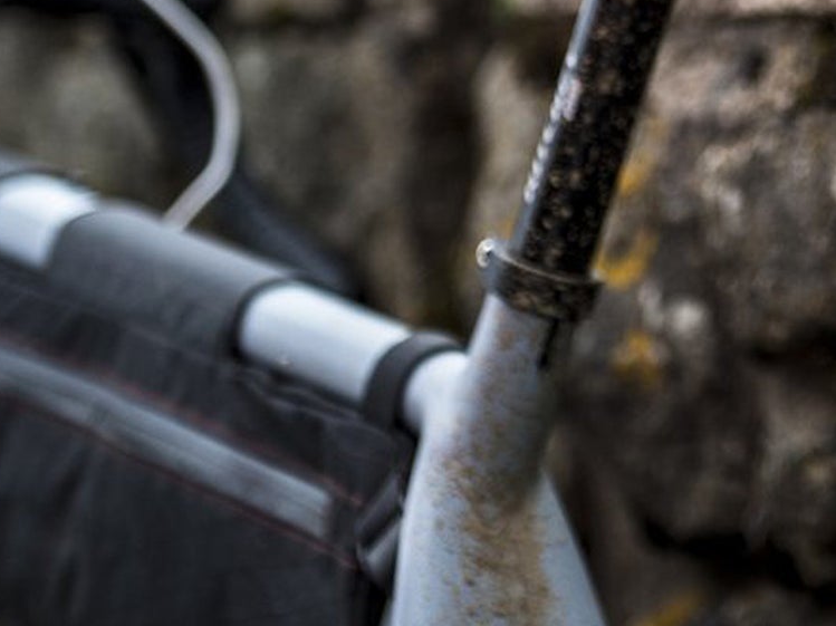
Measure the straight-line distance from the carbon fibre seatpost located at x=589, y=125 to the seatpost clamp located at x=537, y=286.
[A] 53 mm
[B] 34 mm
[C] 82 mm
[A] 53 mm
Camera-to-carbon fibre seatpost located at x=589, y=125 range?
[A] 854 mm
[B] 520 mm
[C] 2299 mm
[D] 1401 mm
[A] 854 mm
